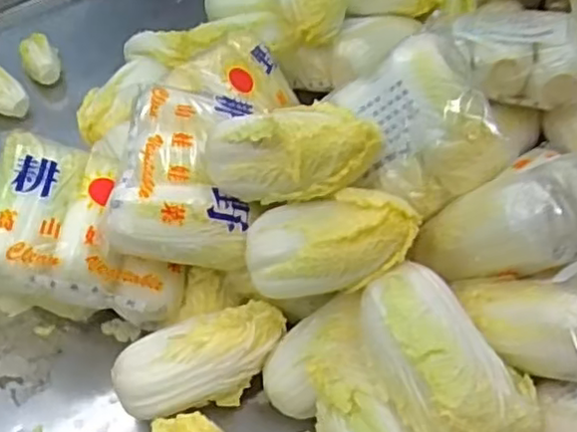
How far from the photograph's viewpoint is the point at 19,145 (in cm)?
58.7

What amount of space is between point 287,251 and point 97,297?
0.18m

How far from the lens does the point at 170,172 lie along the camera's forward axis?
0.56 meters

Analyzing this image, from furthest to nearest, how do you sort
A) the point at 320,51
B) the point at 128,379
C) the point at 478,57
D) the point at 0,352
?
the point at 320,51, the point at 478,57, the point at 0,352, the point at 128,379

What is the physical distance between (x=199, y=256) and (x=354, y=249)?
0.449 feet

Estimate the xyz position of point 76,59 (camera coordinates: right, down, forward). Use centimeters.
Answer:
(-31.9, -23.6, 99.6)

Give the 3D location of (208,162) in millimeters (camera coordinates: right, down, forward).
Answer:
(-65, -44, 549)

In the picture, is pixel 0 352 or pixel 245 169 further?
pixel 0 352

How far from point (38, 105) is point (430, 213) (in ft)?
2.00

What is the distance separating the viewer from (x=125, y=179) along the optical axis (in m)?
0.56

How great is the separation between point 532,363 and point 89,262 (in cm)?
35.1

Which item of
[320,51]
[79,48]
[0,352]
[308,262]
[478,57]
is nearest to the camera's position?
[308,262]

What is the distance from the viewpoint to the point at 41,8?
1037 millimetres

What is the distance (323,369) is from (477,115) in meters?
0.23

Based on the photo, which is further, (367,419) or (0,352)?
(0,352)

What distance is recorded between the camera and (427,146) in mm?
527

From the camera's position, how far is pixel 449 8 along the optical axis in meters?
0.83

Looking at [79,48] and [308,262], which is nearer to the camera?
[308,262]

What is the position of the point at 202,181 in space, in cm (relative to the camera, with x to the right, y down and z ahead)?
(-7.1, -2.9, 55.8)

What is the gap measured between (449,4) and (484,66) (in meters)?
0.17

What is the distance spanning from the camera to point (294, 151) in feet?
1.61

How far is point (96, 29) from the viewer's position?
102.7cm

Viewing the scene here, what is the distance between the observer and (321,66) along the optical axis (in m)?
0.80
